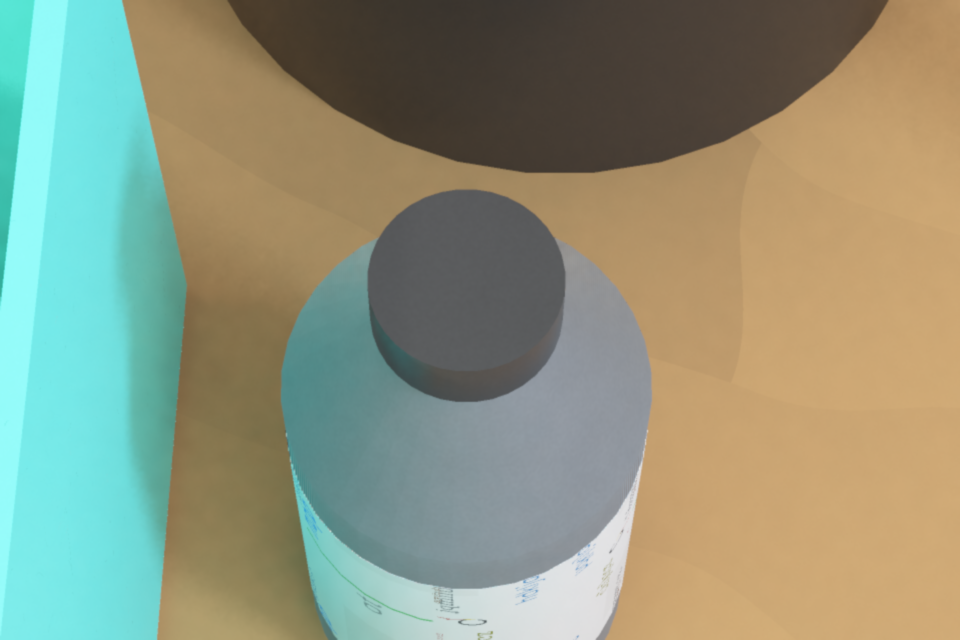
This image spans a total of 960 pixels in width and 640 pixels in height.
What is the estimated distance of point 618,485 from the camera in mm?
468

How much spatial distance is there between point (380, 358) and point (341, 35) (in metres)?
0.138

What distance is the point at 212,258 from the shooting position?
0.594 m

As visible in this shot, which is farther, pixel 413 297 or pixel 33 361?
pixel 413 297

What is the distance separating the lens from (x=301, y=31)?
1.914 feet

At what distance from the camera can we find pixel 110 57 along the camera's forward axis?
0.468 meters

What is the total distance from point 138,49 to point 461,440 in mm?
194

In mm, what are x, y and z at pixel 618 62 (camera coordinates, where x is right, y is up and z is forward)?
(27, 50, 554)

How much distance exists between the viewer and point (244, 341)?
1.927 feet

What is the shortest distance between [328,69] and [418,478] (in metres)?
0.157

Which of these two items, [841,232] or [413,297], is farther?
[841,232]

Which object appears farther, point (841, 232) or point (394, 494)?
point (841, 232)

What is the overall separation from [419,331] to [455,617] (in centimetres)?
7.9

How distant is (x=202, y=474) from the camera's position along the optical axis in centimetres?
57.6

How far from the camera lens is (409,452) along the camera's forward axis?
1.485ft

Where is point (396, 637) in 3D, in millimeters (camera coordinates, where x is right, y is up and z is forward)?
(-15, -57, 512)

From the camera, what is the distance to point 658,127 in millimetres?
586
